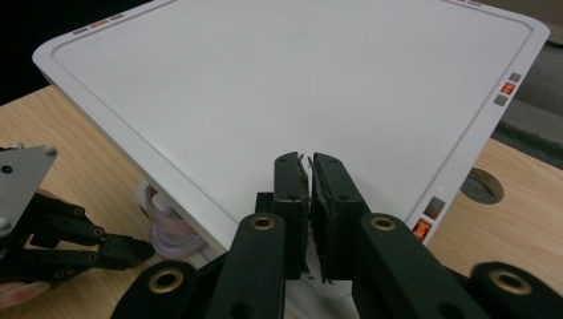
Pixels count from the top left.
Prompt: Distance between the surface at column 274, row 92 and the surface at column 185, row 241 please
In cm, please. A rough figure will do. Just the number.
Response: 18

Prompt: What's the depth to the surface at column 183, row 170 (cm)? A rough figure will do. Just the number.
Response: 12

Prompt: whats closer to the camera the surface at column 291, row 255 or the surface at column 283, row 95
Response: surface at column 291, row 255

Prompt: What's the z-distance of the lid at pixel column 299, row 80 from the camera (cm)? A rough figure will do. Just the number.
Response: 16

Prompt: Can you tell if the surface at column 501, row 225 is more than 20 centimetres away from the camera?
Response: yes

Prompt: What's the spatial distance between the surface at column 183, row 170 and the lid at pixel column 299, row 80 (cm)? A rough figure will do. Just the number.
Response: 8

